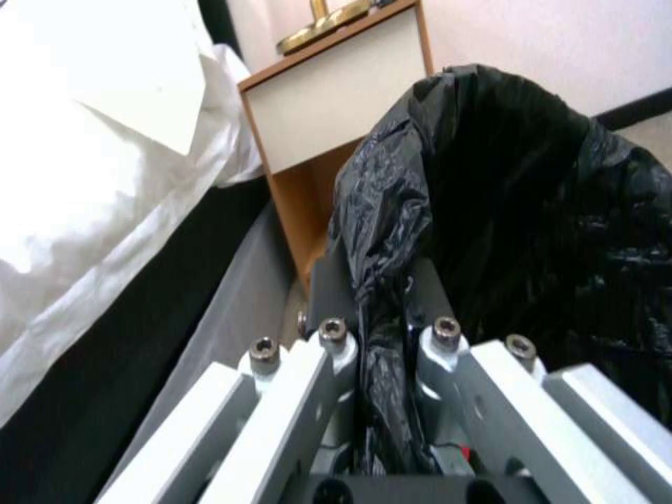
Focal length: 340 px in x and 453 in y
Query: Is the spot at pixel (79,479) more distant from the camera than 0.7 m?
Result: No.
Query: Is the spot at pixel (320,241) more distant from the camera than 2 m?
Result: No.
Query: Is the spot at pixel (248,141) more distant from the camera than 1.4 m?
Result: No.
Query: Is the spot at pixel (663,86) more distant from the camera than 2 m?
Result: No.
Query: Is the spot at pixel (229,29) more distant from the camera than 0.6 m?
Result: Yes.
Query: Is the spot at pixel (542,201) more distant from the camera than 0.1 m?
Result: Yes.
